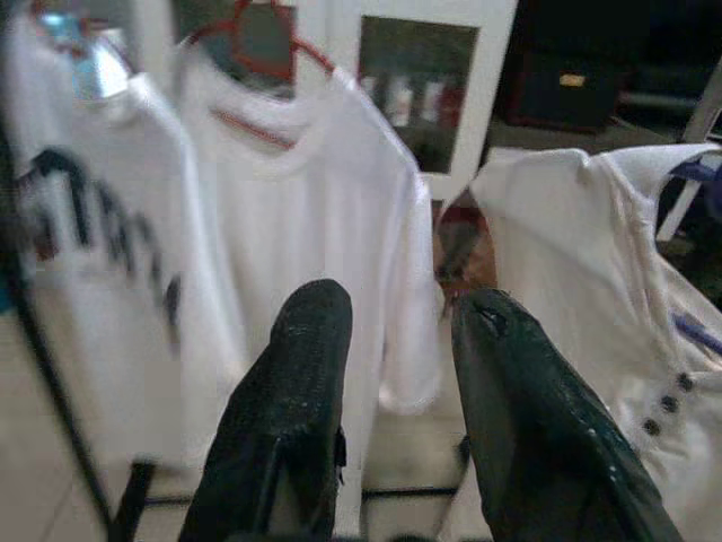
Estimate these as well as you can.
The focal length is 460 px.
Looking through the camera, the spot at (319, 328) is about 8 cm away.
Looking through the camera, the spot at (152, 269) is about 44 cm away.
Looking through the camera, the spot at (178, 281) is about 40 cm away.
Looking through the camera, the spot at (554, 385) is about 6 cm away.
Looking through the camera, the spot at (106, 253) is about 47 cm away.
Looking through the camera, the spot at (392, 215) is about 37 cm away.
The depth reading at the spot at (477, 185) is 41 cm.
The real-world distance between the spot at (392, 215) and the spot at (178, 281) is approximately 19 cm.
